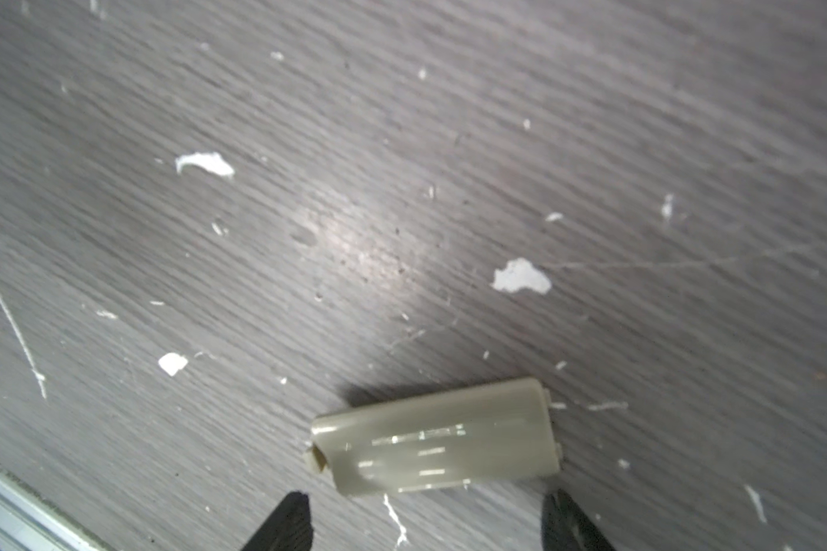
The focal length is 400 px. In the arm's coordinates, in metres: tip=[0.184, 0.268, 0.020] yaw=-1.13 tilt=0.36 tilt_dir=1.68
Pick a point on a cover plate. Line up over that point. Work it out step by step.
Cover plate: pixel (434, 439)
Going straight down, the gripper lands at: (429, 496)
Offset right in the image ≈ 0.001 m
Offset up in the image ≈ 0.016 m
Image right, in the arm's axes = (cos(yaw), sin(yaw)) = (cos(-1.13), sin(-1.13)) = (0.427, -0.904)
Image up, in the arm's axes = (-sin(yaw), cos(yaw)) = (0.904, 0.427)
Move = offset right × image right + offset up × image up = 0.001 × (0.427, -0.904) + 0.016 × (0.904, 0.427) = (0.015, 0.006) m
Goal = tip + move = (0.184, 0.268) + (0.015, 0.006) = (0.199, 0.274) m
Length of the move = √(0.015² + 0.006²) = 0.016 m
Lined up to begin with (within 0.02 m)? 0.016 < 0.02, so yes
